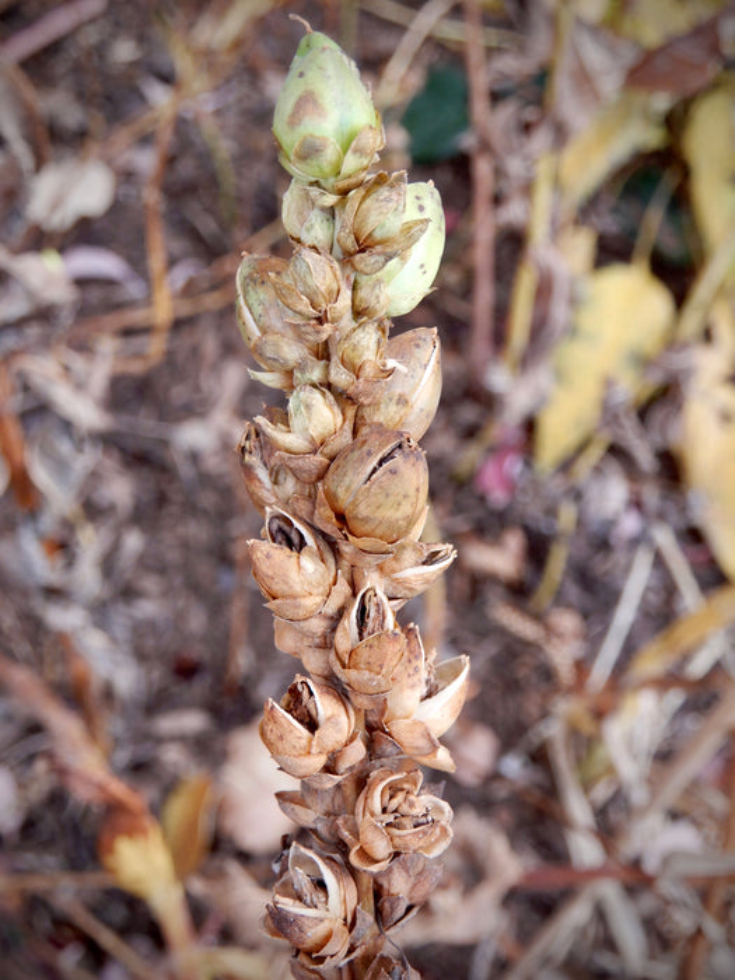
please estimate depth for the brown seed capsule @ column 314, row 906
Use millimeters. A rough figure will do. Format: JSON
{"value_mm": 137}
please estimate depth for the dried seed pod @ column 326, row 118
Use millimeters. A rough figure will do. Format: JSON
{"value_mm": 128}
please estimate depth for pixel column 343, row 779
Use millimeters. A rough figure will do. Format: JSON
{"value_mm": 139}
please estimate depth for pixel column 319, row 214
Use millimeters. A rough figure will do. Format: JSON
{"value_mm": 132}
